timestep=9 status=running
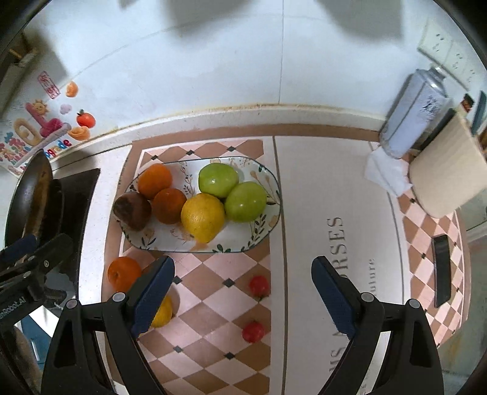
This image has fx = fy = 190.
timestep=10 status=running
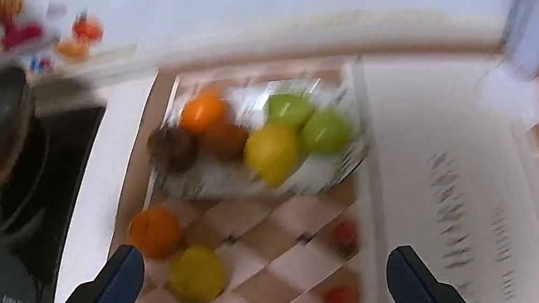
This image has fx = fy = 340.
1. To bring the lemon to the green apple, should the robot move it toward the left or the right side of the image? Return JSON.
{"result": "right"}
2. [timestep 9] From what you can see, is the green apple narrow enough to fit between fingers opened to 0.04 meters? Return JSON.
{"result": false}
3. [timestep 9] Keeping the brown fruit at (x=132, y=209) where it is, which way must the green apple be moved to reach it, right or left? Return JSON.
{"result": "left"}
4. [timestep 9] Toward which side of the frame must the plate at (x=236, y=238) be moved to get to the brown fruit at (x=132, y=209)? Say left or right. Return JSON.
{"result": "left"}
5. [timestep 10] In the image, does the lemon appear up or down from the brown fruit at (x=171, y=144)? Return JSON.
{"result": "down"}
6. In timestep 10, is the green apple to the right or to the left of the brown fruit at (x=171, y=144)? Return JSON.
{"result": "right"}
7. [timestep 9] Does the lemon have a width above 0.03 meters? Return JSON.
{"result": true}
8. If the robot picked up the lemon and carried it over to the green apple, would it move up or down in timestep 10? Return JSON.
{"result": "up"}
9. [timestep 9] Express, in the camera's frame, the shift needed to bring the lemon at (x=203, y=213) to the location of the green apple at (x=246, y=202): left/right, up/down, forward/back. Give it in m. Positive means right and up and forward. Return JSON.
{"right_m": 0.054, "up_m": 0.014, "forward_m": 0.010}
